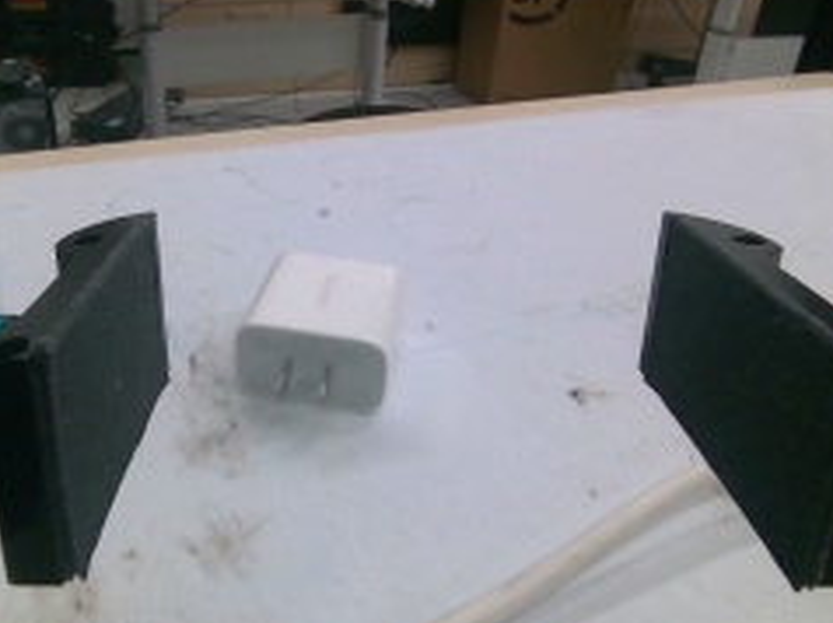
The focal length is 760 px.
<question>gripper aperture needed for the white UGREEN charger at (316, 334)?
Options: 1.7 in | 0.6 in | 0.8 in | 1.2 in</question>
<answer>1.7 in</answer>
